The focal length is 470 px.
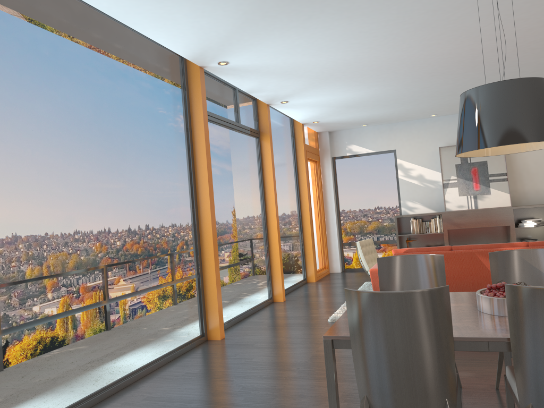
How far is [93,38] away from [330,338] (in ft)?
10.7

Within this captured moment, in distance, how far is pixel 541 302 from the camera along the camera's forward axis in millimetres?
1894

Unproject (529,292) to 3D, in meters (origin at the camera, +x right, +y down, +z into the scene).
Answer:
(1.05, 0.38, 1.92)

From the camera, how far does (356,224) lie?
10.5m

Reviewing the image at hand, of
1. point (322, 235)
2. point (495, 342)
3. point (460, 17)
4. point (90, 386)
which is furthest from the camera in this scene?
point (322, 235)

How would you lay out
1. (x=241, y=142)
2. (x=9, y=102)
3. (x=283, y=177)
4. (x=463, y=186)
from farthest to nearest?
(x=463, y=186) > (x=283, y=177) > (x=241, y=142) > (x=9, y=102)

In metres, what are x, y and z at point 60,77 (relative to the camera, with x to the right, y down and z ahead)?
(-1.64, -0.95, 3.66)

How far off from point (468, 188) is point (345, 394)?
7.01 metres

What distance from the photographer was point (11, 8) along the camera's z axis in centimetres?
329

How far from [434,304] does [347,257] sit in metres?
8.59

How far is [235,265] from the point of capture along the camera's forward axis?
6.32 meters

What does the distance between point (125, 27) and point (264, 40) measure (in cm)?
137

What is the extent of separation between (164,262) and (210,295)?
0.85m

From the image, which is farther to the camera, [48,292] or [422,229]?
[422,229]

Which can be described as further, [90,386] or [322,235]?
[322,235]

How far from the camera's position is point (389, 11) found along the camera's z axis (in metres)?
4.38

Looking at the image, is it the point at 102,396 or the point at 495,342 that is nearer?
the point at 495,342

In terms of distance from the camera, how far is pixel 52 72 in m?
3.59

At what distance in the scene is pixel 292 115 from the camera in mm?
8496

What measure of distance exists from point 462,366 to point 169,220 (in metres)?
3.06

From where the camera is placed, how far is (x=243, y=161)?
6.92 meters

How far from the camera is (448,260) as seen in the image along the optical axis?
522cm

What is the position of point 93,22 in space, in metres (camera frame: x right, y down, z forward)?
(-1.55, -1.53, 4.08)
